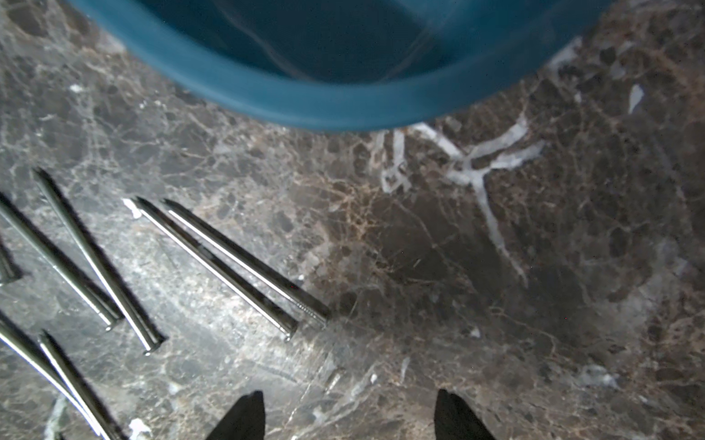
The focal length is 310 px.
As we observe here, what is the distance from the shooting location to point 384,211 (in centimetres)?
11.3

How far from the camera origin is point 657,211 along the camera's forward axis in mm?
117

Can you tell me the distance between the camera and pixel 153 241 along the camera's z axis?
0.112 meters

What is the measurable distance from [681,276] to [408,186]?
11.3 cm

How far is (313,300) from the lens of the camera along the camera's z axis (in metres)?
0.118

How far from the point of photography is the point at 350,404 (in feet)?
0.414

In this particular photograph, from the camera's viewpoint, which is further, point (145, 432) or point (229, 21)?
point (145, 432)

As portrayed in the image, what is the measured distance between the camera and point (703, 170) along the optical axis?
11.5 cm

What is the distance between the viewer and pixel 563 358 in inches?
4.95

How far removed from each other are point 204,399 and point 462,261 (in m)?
0.118

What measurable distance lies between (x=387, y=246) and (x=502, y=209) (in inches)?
1.76

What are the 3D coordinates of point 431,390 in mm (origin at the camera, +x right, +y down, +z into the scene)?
(33, 67, 126)

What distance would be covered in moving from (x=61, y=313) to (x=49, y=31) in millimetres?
95

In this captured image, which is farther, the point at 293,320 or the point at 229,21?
the point at 293,320

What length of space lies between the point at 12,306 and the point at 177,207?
77mm

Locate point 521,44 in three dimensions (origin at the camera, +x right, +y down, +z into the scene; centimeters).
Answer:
(2.3, -2.2, 4.2)

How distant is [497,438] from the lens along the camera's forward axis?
13.1cm

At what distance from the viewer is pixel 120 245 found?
0.368 ft

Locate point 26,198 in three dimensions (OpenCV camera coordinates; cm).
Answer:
(-11.9, -0.7, 10.8)

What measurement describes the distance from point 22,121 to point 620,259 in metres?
0.223

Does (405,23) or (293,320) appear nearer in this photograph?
(405,23)
